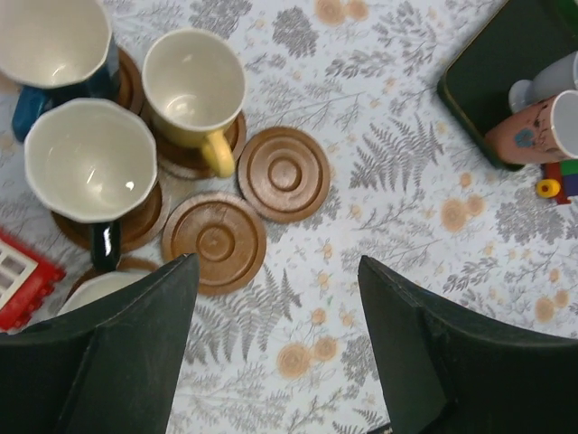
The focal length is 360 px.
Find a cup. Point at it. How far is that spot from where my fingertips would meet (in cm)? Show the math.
Where the fingertips would meet: at (278, 263), depth ≈ 14.9 cm
Cup: at (88, 149), depth ≈ 24.9 cm
Ahead = object depth - fingertip depth = 24.9 - 14.9 = 10.0 cm
Right of the fingertips ≈ -13.6 cm
Down from the fingertips ≈ -6.8 cm
Straight-line distance = sqrt(ahead^2 + right^2 + down^2) = sqrt(10.0^2 + (-13.6)^2 + (-6.8)^2) = 18.2 cm
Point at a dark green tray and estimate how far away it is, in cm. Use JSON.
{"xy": [526, 36], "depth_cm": 54.2}
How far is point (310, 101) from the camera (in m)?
0.424
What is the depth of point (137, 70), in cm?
35.4
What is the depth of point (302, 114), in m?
0.420
